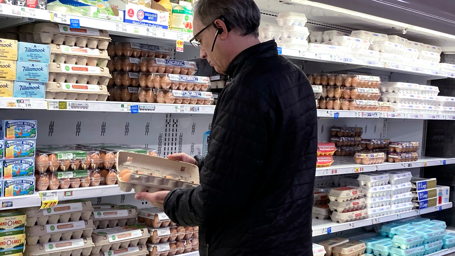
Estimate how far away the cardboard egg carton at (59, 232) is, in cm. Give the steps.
Edge pixels: (25, 235), (93, 226)
Real size ~ 36.4 cm
Size in pixels = sqrt((93 - 25)**2 + (235 - 226)**2) = 69 px
Focal length ~ 430 px
Depth = focal length * real size / size in pixels = 430 * 36.4 / 69 = 226.8 cm
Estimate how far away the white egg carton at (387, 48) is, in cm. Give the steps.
Edge pixels: (372, 44), (404, 49)
Real size ~ 28.4 cm
Size in pixels = sqrt((404 - 372)**2 + (49 - 44)**2) = 32 px
Depth = focal length * real size / size in pixels = 430 * 28.4 / 32 = 381.6 cm
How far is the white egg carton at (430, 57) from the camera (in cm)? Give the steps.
Edge pixels: (418, 54), (440, 58)
Real size ~ 21.3 cm
Size in pixels = sqrt((440 - 418)**2 + (58 - 54)**2) = 22 px
Depth = focal length * real size / size in pixels = 430 * 21.3 / 22 = 416.3 cm
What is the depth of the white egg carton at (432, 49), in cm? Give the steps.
Edge pixels: (423, 46), (442, 51)
Real size ~ 19.1 cm
Size in pixels = sqrt((442 - 423)**2 + (51 - 46)**2) = 20 px
Depth = focal length * real size / size in pixels = 430 * 19.1 / 20 = 410.6 cm
